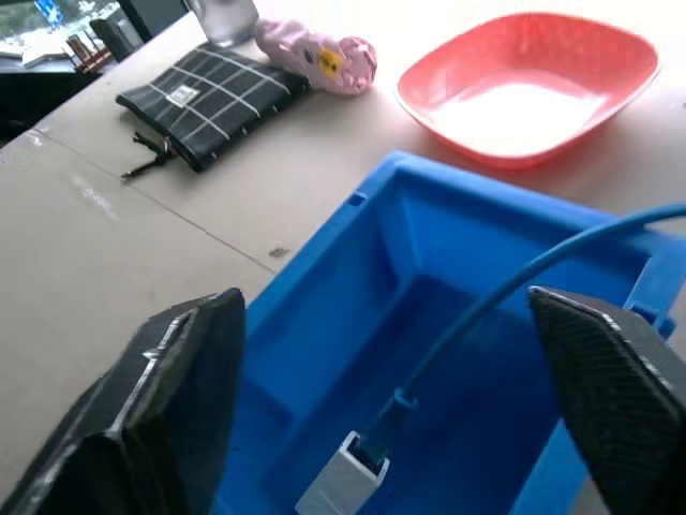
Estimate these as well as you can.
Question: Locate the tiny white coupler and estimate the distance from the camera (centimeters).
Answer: (340, 481), 16 centimetres

